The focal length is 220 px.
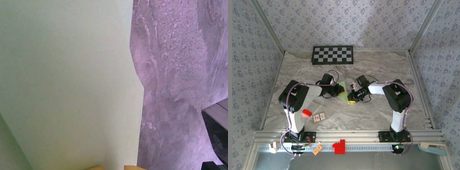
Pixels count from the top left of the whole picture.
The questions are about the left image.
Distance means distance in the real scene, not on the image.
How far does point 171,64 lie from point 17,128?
0.338ft

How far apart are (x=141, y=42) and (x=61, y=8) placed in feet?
0.163

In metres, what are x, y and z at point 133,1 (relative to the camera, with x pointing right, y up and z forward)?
(0.008, 0.035, 0.094)

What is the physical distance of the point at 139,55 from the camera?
0.108 m

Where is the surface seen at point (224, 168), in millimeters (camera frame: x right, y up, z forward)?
(84, -64, 164)

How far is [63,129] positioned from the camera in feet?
0.255

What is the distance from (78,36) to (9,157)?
0.145 ft

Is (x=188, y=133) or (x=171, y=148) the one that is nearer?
(x=171, y=148)

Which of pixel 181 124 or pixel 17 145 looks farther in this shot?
pixel 181 124

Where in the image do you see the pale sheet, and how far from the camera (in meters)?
[57,73], 0.071 meters

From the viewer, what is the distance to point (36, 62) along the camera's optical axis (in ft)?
0.211

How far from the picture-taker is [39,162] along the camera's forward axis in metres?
0.073

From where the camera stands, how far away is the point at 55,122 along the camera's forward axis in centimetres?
7.5

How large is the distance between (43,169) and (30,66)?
3.7 centimetres

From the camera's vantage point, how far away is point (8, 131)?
6.2 centimetres

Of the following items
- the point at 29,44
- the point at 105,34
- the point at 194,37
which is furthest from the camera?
the point at 194,37

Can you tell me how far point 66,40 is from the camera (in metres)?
0.070

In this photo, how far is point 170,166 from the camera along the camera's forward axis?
0.637ft
